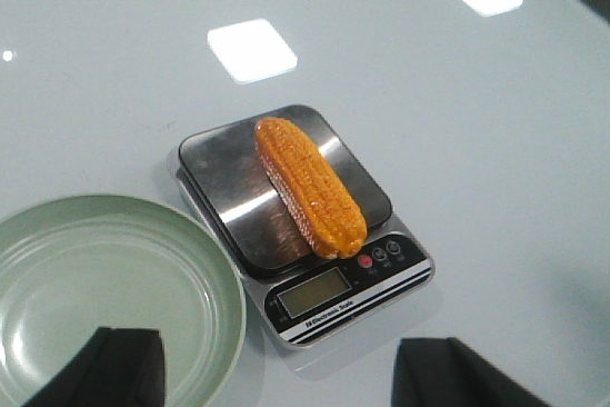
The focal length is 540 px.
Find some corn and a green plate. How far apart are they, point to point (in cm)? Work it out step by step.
Corn: pixel (326, 214), depth ~ 37.5 cm
Green plate: pixel (75, 266), depth ~ 39.5 cm
Offset in the image plane ~ 18.4 cm
Depth offset = 39.5 - 37.5 = 2.0 cm
Straight-line distance = sqrt(offset in the image plane**2 + depth offset**2) = sqrt(18.4**2 + 2.0**2) = 18.5 cm
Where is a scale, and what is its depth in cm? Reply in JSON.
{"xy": [309, 295], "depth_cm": 39.4}
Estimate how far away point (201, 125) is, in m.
0.514
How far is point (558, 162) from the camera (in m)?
0.568
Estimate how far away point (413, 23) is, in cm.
67.3
